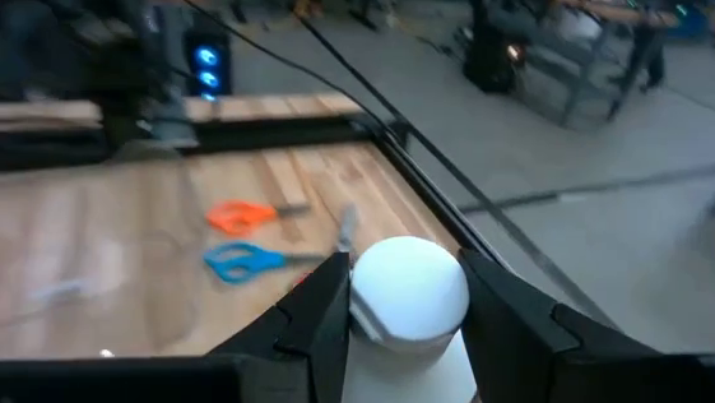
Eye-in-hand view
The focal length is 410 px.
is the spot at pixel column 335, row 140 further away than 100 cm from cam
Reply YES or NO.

NO.

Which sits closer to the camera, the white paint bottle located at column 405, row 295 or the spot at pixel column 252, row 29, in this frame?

That would be the white paint bottle located at column 405, row 295.

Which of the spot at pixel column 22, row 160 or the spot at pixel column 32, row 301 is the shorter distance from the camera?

Closer: the spot at pixel column 32, row 301

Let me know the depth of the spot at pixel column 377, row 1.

Close to 490 cm.

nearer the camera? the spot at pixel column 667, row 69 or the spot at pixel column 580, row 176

Pretty sure it's the spot at pixel column 580, row 176.

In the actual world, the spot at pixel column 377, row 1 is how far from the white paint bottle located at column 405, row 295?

Around 536 cm, point to point.

